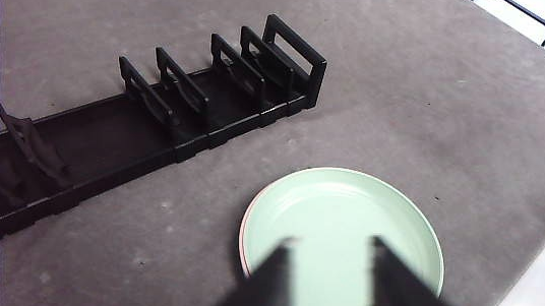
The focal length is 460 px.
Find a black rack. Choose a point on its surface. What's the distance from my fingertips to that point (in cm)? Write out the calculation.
Where the fingertips would meet: at (335, 251), depth ~ 12.3 cm
Black rack: at (63, 158), depth ~ 49.0 cm
Ahead = object depth - fingertip depth = 49.0 - 12.3 = 36.7 cm
Right of the fingertips ~ -28.4 cm
Down from the fingertips ~ -1.2 cm
Total distance = sqrt(ahead**2 + right**2 + down**2) = sqrt(36.7**2 + (-28.4)**2 + (-1.2)**2) = 46.4 cm
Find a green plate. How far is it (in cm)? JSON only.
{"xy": [331, 208], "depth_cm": 52.5}
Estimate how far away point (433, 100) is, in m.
0.732
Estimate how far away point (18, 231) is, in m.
0.430
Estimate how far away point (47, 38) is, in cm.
61.8
